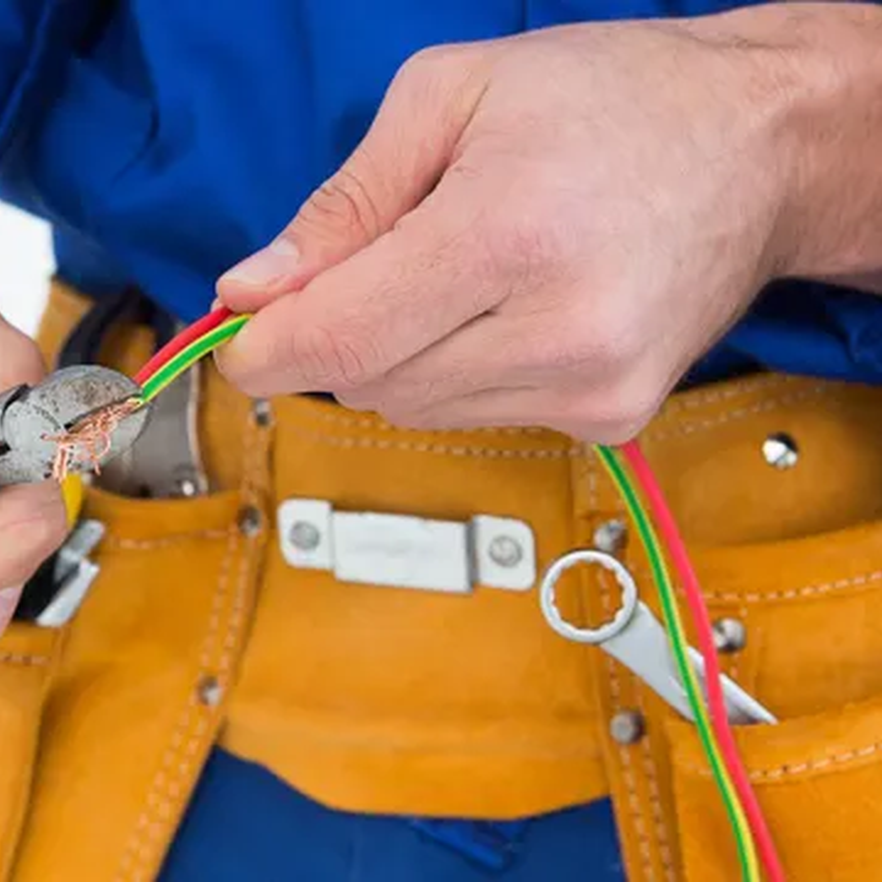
Find the real distance, not the image one, between the red insulated wire at (182, 341) and the white metal clip at (407, 547). Write numbers in words. Answer: Sixteen centimetres.
Please estimate the real-world length of the white metal clip at (407, 547), taking its longest visible dimension. Write numbers in words. Answer: Nine centimetres.
Please tell me the depth of the red insulated wire at (182, 341) as seen from the camera. Write numbers in words. Answer: Seventy-three centimetres.
Report the depth value at the white metal clip at (407, 547). Write numbers in words. Answer: Eighty-five centimetres.
